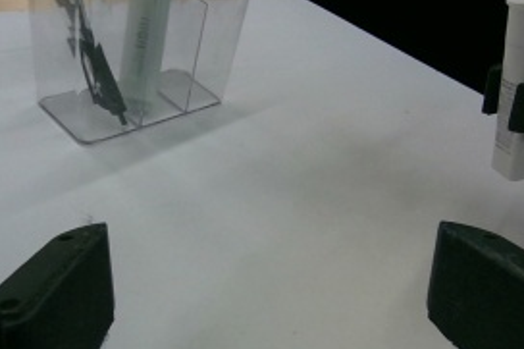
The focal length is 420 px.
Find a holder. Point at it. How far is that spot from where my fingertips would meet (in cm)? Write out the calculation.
Where the fingertips would meet: at (274, 244), depth ~ 11.4 cm
Holder: at (135, 41), depth ~ 23.4 cm
Forward = object depth - fingertip depth = 23.4 - 11.4 = 12.0 cm
Right of the fingertips ~ -6.7 cm
Down from the fingertips ~ -10.6 cm
Straight-line distance = sqrt(forward**2 + right**2 + down**2) = sqrt(12.0**2 + (-6.7)**2 + (-10.6)**2) = 17.4 cm
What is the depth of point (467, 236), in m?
0.087
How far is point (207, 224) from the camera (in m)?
0.237
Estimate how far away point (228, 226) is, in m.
0.240
